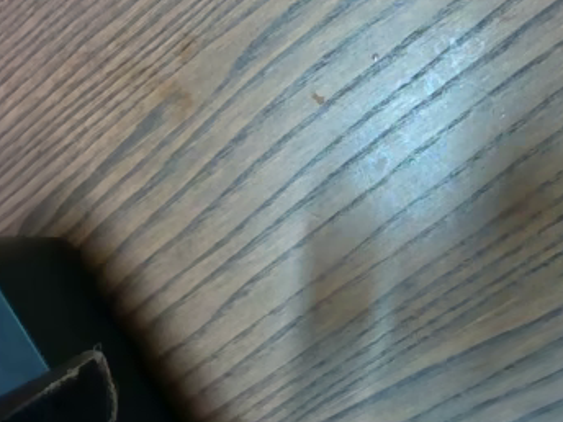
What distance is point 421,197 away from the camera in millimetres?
161

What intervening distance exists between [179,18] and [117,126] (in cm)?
4.4

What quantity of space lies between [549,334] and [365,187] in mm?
72

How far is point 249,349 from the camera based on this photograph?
0.619ft

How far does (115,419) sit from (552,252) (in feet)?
0.460

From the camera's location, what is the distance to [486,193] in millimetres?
154

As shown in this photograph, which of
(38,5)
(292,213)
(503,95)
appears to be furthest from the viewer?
(38,5)

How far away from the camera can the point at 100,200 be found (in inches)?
8.00

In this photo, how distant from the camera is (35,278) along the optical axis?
0.180 meters

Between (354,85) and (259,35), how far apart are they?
3.6cm

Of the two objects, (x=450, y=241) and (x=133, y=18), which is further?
(x=133, y=18)

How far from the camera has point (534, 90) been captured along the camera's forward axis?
146mm

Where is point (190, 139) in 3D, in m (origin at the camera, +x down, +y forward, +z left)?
(-0.025, 0.188, 0.030)

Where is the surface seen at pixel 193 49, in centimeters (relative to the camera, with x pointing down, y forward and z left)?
(-5.5, 18.3, 2.9)

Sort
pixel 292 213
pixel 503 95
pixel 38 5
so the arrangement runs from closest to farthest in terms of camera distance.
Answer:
1. pixel 503 95
2. pixel 292 213
3. pixel 38 5

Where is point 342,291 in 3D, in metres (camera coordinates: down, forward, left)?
(0.026, 0.174, -0.021)

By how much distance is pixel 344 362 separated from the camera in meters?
0.177

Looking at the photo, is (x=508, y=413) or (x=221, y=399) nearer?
(x=508, y=413)

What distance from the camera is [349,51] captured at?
0.539 feet

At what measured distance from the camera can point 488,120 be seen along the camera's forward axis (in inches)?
5.96

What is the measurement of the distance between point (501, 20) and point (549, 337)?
9.7 cm

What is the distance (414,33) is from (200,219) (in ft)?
0.311

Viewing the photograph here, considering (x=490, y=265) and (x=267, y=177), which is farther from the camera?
(x=267, y=177)
